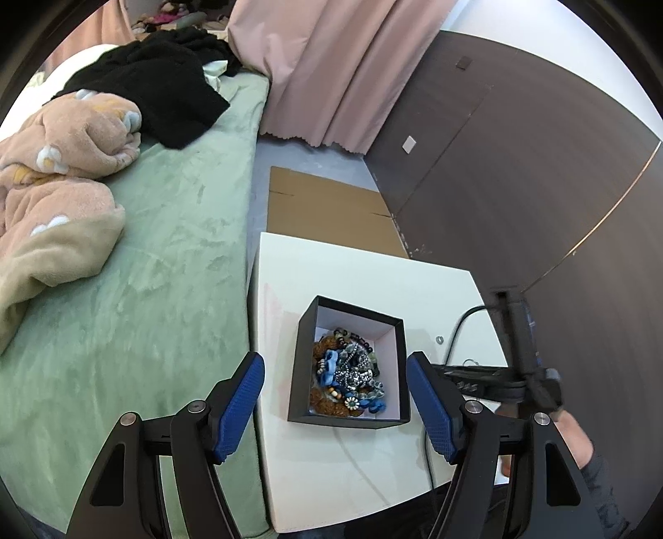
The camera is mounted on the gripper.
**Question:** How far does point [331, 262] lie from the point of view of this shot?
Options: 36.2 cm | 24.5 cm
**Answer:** 36.2 cm

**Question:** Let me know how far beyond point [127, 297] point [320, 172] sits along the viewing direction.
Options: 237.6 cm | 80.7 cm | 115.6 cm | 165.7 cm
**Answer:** 115.6 cm

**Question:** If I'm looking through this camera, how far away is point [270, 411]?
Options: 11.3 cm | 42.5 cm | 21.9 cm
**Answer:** 21.9 cm

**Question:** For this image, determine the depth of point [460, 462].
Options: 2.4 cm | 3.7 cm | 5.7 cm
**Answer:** 5.7 cm

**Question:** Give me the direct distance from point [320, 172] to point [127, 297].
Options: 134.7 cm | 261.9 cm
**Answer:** 134.7 cm

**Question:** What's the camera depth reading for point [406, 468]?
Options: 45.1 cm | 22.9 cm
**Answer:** 22.9 cm

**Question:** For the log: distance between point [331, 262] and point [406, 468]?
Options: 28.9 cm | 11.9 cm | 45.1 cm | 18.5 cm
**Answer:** 28.9 cm

